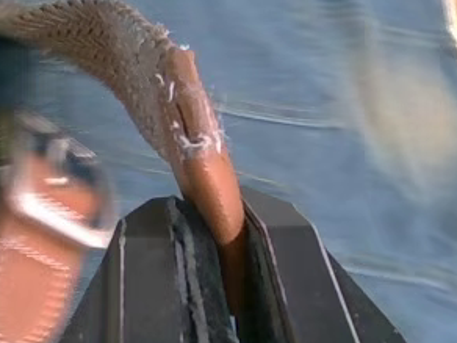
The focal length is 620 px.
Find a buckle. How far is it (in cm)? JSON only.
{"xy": [41, 140], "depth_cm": 19.3}
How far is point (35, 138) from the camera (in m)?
0.19
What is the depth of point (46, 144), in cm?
19.3
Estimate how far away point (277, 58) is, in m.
0.34
